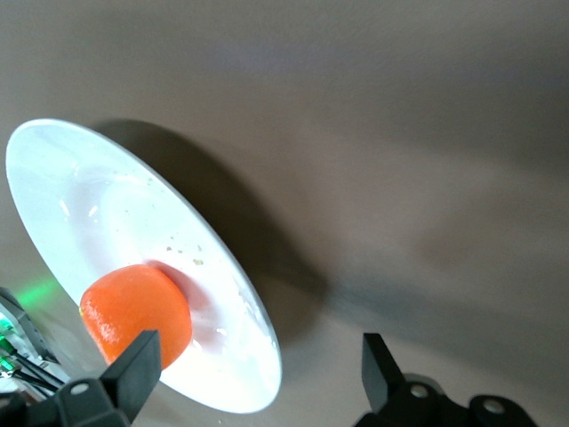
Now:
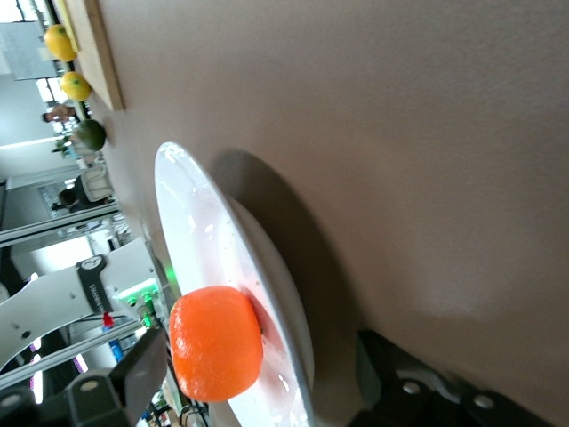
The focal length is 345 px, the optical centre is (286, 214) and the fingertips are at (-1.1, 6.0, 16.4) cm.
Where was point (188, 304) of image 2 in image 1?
[98, 293]
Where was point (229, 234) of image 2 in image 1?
[122, 211]
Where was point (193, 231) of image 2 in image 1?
[70, 219]
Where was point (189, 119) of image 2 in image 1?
[32, 98]
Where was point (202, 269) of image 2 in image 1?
[90, 262]
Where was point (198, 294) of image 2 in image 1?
[104, 280]
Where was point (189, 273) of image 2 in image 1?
[75, 271]
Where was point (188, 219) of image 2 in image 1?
[62, 205]
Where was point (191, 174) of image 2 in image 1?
[69, 145]
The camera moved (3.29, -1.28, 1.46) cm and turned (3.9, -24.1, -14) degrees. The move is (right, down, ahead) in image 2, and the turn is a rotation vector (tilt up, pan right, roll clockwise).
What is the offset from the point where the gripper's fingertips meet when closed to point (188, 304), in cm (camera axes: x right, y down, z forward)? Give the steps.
Same point in image 1: (98, 293)
Lens distortion: small
Corrected for the turn = (98, 293) rotated by (-3.9, 24.1, 14) degrees = (242, 280)
Disparity in x = 242 - 188 = 54 px
Pixels from centre = 242 - 286 = -44 px
Depth = (focal length · move right - pixels from centre · move ahead) / disparity = (345 · 3.29 - (-44) · 1.46) / 54 = (1135.05 - (-64.24)) / 54 = 1199.29 / 54 = 22.2 cm
Right of the camera = (x - centre x) · depth / focal length = (188 - 286) · 22.2 / 345 = -6.3 cm
Down from the camera = (y - centre y) · depth / focal length = (304 - 214) · 22.2 / 345 = 5.8 cm
Offset = (right, down, depth) - fingertips = (-6.3, 5.8, 22.2) - (-1.1, 6.0, 16.4) = (-5.2, -0.2, 5.8) cm
Between the fingers? no
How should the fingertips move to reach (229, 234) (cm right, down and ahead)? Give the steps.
Same point in image 1: (122, 211)
Lens distortion: small
Corrected for the turn = (122, 211) rotated by (-3.9, 24.1, 14) degrees = (279, 215)
Disparity in x = 279 - 229 = 50 px
Pixels from centre = 279 - 286 = -7 px
Depth = (focal length · move right - pixels from centre · move ahead) / disparity = (345 · 3.29 - (-7) · 1.46) / 50 = (1135.05 - (-10.22)) / 50 = 1145.27 / 50 = 22.9 cm
Right of the camera = (x - centre x) · depth / focal length = (229 - 286) · 22.9 / 345 = -3.8 cm
Down from the camera = (y - centre y) · depth / focal length = (234 - 214) · 22.9 / 345 = 1.3 cm
Offset = (right, down, depth) - fingertips = (-3.8, 1.3, 22.9) - (-1.1, 6.0, 16.4) = (-2.7, -4.7, 6.5) cm
Between the fingers? no
